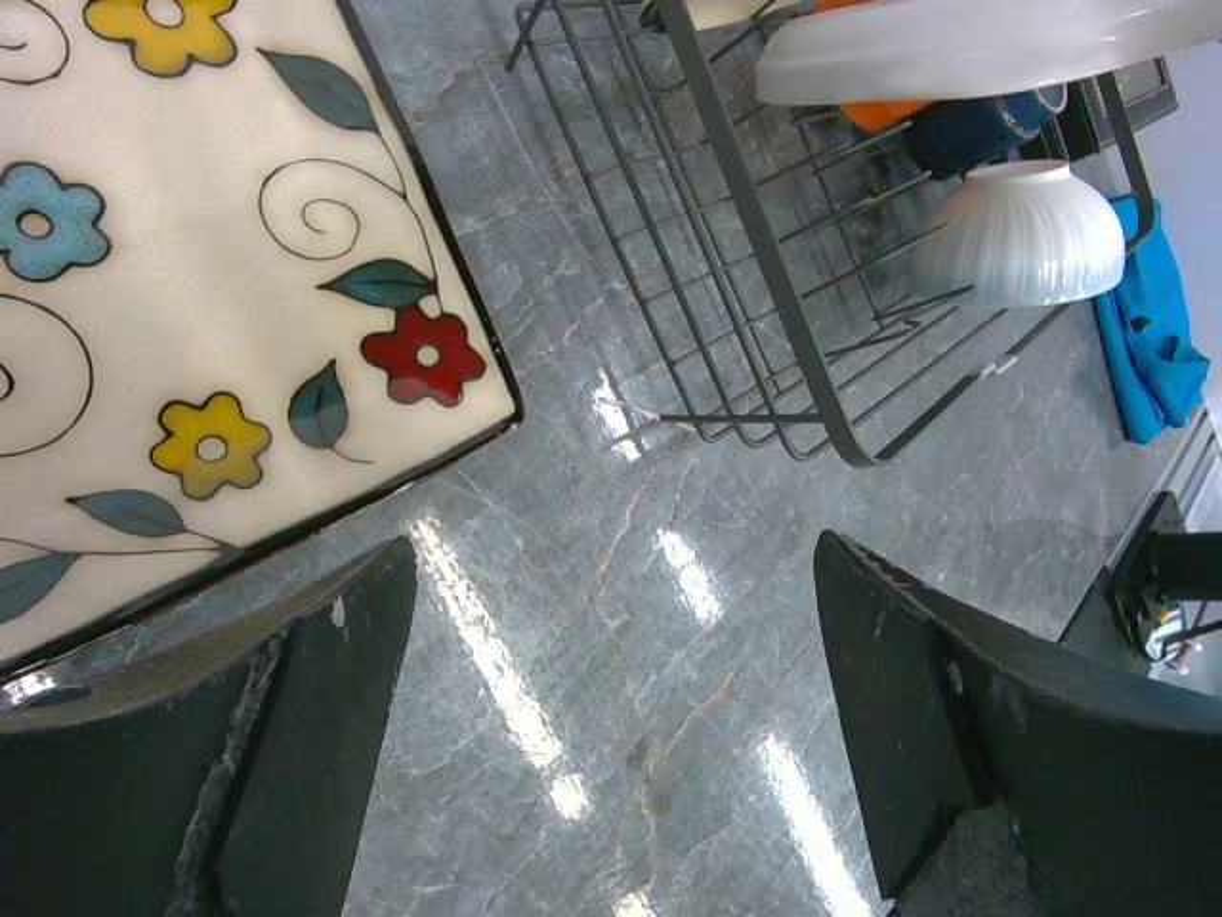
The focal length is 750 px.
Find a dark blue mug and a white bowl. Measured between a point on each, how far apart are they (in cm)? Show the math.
Dark blue mug: pixel (951, 138), depth ≈ 47.2 cm
White bowl: pixel (1028, 237), depth ≈ 40.0 cm
Gap across the image ≈ 8.6 cm
Depth gap = 47.2 - 40.0 = 7.2 cm
Total distance = √(gap across the image² + depth gap²) = √(8.6² + 7.2²) = 11.2 cm
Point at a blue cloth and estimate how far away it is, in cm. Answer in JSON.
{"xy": [1156, 367], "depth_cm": 71.2}
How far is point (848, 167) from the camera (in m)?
0.489
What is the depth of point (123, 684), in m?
0.079
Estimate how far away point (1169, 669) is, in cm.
69.7
